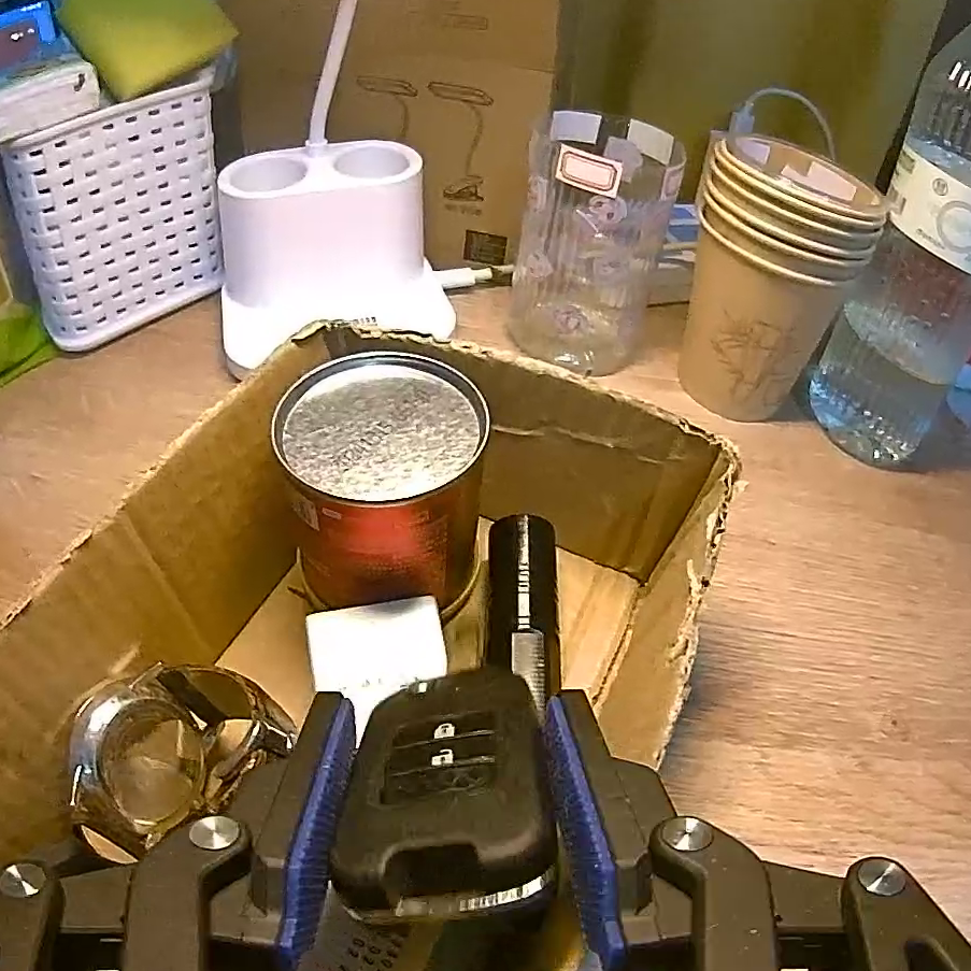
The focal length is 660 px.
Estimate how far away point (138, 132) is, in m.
0.221
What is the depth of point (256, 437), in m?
0.180
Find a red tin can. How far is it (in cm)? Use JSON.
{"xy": [381, 477], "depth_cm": 15.5}
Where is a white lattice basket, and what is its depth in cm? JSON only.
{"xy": [115, 209], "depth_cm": 24.0}
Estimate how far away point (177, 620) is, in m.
0.171
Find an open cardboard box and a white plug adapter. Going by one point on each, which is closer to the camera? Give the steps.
Open cardboard box: at (572, 451), depth: about 19.1 cm
White plug adapter: at (374, 648), depth: about 16.5 cm
Comparison: 16.5 < 19.1
Closer to the camera: white plug adapter
